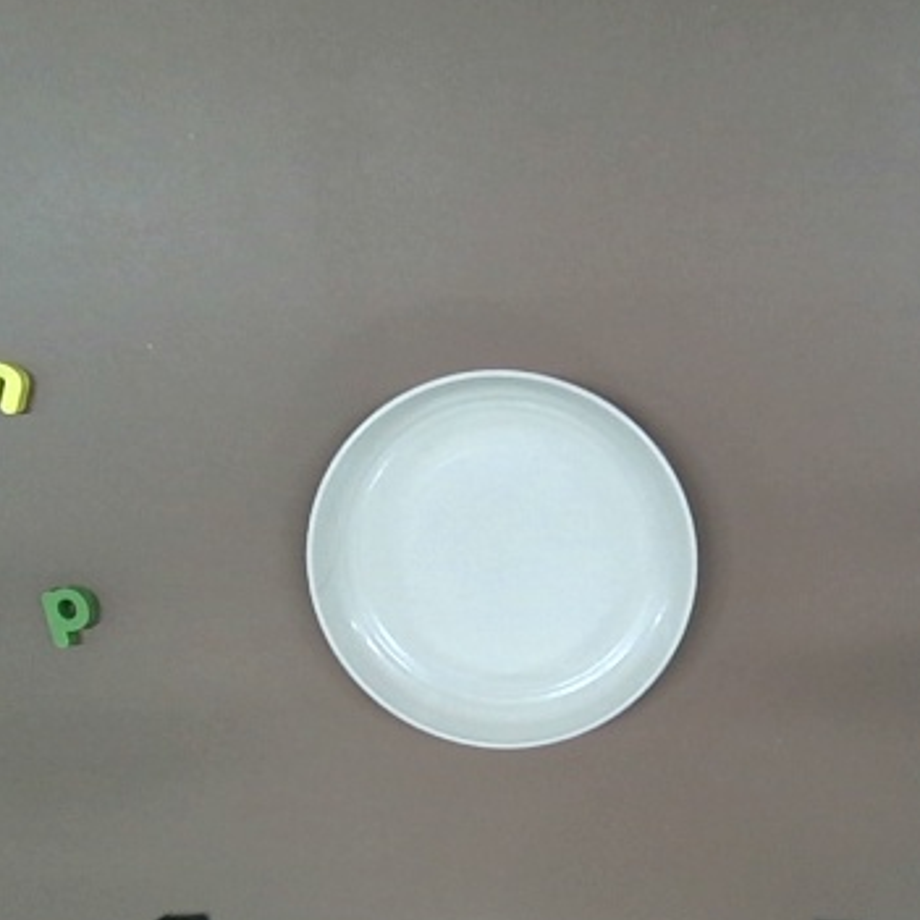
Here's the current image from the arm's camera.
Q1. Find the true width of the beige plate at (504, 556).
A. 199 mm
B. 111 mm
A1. A

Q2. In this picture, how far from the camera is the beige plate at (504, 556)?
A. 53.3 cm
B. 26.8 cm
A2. A

